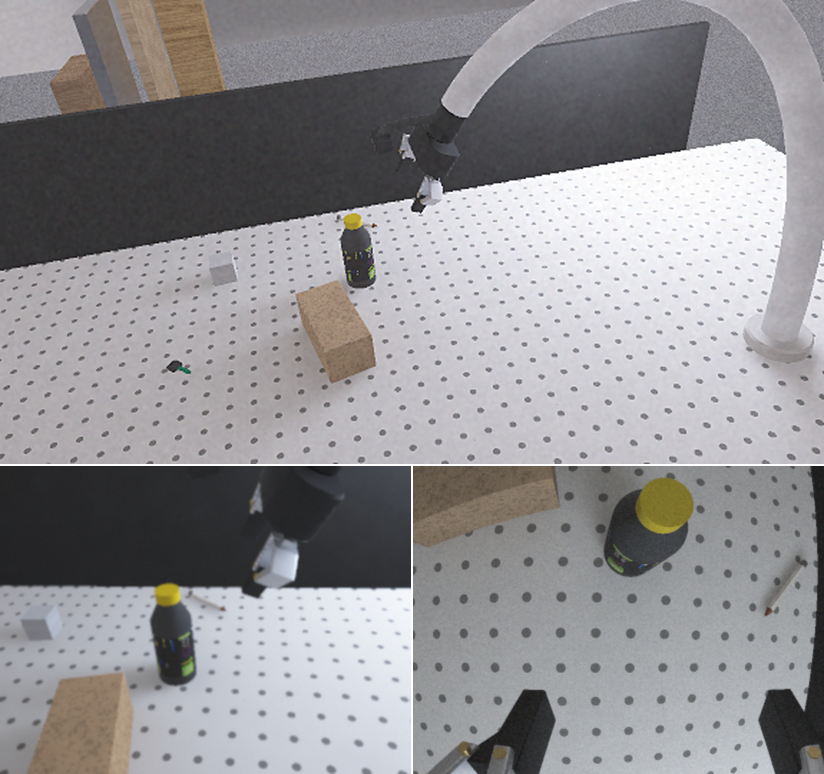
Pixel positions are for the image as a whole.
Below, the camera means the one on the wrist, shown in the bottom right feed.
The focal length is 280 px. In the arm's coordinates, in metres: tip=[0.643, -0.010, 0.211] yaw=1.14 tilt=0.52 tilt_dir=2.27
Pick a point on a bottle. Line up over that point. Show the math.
Bottle: pixel (648, 527)
Where the gripper would land: (614, 649)
Offset right in the image ≈ 0.006 m
Offset up in the image ≈ 0.084 m
Image right, in the arm's axes = (cos(yaw), sin(yaw)) = (cos(1.14), sin(1.14)) = (0.418, 0.909)
Image up, in the arm's axes = (-sin(yaw), cos(yaw)) = (-0.909, 0.418)
Move = offset right × image right + offset up × image up = 0.006 × (0.418, 0.909) + 0.084 × (-0.909, 0.418) = (-0.074, 0.041) m
Target = tip + move = (0.643, -0.010) + (-0.074, 0.041) = (0.569, 0.031) m
Distance to move = √((-0.074)² + 0.041²) = 0.085 m
Already lined up (within 0.02 m)? 0.085 ≥ 0.02, so no
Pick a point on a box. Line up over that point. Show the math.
Box: pixel (476, 482)
Where the gripper would land: (614, 649)
Offset right in the image ≈ -0.120 m
Offset up in the image ≈ 0.146 m
Image right, in the arm's axes = (cos(yaw), sin(yaw)) = (cos(1.14), sin(1.14)) = (0.418, 0.909)
Image up, in the arm's axes = (-sin(yaw), cos(yaw)) = (-0.909, 0.418)
Move = offset right × image right + offset up × image up = -0.120 × (0.418, 0.909) + 0.146 × (-0.909, 0.418) = (-0.183, -0.048) m
Target = tip + move = (0.643, -0.010) + (-0.183, -0.048) = (0.460, -0.058) m
Distance to move = √((-0.183)² + (-0.048)²) = 0.189 m
Already lined up (within 0.02 m)? 0.189 ≥ 0.02, so no
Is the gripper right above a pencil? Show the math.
Pencil: pixel (786, 587)
Where the gripper would land: (614, 649)
Offset right in the image ≈ 0.197 m
Offset up in the image ≈ 0.069 m
Image right, in the arm's axes = (cos(yaw), sin(yaw)) = (cos(1.14), sin(1.14)) = (0.418, 0.909)
Image up, in the arm's axes = (-sin(yaw), cos(yaw)) = (-0.909, 0.418)
Move = offset right × image right + offset up × image up = 0.197 × (0.418, 0.909) + 0.069 × (-0.909, 0.418) = (0.020, 0.208) m
Target = tip + move = (0.643, -0.010) + (0.020, 0.208) = (0.663, 0.198) m
Distance to move = √(0.020² + 0.208²) = 0.209 m
Lined up (within 0.02 m)? 0.209 ≥ 0.02, so no
